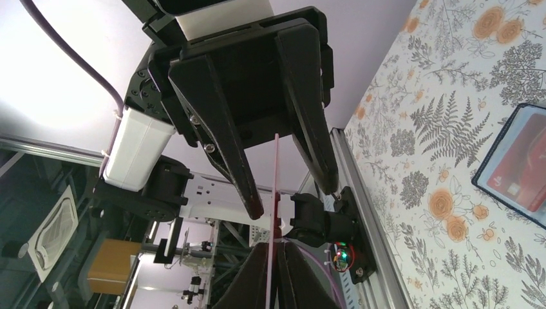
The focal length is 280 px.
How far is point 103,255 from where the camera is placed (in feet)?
12.774

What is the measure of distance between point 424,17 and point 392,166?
277 mm

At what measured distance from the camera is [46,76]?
0.659 meters

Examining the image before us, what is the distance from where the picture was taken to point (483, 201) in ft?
1.055

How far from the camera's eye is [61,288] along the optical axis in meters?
3.487

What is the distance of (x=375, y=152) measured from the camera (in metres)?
0.560

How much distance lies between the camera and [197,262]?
3377 millimetres

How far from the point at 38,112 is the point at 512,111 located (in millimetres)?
990

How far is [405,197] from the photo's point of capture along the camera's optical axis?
17.66 inches

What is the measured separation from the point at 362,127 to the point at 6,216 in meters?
3.804

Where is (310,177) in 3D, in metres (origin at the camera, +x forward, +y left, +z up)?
(0.861, -0.113, -0.063)

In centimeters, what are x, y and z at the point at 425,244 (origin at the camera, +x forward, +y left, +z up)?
(38.9, -21.4, -12.4)

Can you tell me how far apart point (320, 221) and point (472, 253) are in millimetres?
243

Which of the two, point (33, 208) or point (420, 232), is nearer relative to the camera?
point (420, 232)

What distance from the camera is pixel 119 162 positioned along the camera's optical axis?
0.355 metres

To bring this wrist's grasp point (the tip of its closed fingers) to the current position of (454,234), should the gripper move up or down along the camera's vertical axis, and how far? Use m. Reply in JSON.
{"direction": "down", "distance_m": 0.064}

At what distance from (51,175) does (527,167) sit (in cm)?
447.9

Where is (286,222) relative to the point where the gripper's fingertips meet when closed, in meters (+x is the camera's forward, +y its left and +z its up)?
(0.391, -0.020, -0.081)

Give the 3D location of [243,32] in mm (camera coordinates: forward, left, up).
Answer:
(143, 16, 65)

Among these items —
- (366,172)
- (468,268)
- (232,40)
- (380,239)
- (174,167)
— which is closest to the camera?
(232,40)

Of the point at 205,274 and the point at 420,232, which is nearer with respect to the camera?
the point at 420,232

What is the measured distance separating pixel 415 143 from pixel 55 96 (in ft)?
2.748

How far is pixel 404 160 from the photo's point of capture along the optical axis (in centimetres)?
47.2

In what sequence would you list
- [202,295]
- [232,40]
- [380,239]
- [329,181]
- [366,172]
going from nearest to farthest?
[329,181], [232,40], [380,239], [366,172], [202,295]

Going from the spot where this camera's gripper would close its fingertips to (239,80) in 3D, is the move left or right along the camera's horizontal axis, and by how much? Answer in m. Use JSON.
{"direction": "left", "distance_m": 0.021}

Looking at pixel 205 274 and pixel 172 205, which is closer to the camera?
pixel 172 205

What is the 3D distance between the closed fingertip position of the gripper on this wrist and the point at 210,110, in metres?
0.066
